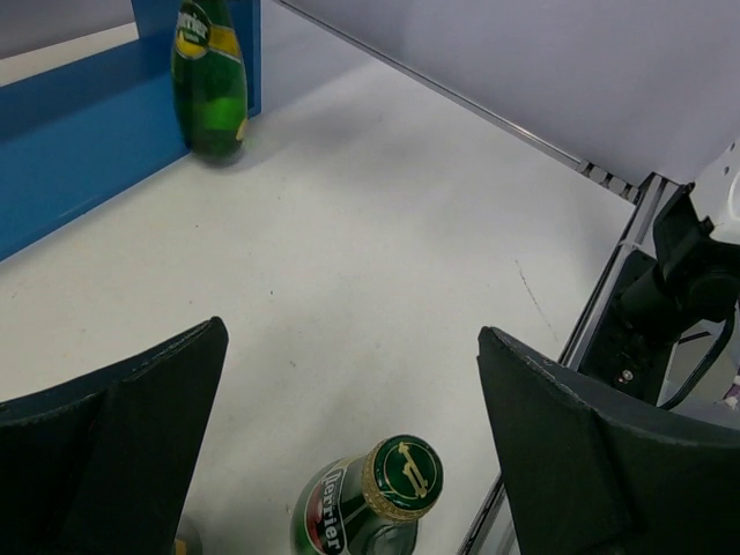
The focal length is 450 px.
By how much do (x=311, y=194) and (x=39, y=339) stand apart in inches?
10.93

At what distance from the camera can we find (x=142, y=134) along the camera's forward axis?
0.48m

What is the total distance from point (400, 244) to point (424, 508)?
13.33 inches

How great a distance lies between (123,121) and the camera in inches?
19.31

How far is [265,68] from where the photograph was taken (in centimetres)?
61.9

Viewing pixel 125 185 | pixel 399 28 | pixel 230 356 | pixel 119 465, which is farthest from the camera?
pixel 399 28

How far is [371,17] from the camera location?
0.74 meters

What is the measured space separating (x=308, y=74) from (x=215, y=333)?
57.8 centimetres

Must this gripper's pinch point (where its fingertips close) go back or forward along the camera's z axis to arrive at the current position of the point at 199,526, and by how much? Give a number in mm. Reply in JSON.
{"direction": "forward", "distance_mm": 144}

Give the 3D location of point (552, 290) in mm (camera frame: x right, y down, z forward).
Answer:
(193, 11, 474)

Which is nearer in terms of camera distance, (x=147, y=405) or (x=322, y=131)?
(x=147, y=405)

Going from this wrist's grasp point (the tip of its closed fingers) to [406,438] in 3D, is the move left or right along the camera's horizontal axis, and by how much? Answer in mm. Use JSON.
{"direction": "right", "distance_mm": 20}

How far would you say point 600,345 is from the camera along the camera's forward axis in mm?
425

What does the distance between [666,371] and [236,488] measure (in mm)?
392

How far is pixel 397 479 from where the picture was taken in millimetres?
155

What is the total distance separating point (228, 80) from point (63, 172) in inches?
7.36

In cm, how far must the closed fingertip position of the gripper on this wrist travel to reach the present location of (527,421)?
6.5

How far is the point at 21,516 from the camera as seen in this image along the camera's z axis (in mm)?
65

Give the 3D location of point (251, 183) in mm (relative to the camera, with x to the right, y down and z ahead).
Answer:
(-125, -104, 484)

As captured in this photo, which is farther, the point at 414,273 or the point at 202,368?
the point at 414,273

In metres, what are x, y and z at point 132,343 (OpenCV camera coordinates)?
(-0.187, 0.050, 0.357)

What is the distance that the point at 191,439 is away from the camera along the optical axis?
124 millimetres

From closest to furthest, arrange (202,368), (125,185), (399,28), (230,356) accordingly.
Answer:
(202,368) → (230,356) → (125,185) → (399,28)

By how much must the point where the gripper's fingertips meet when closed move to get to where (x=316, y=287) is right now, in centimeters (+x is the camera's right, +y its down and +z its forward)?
(-4.2, -1.1, 27.1)

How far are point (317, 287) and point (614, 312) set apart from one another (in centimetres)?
29.7

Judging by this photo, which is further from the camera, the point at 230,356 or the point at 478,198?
the point at 478,198

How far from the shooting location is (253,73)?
515 mm
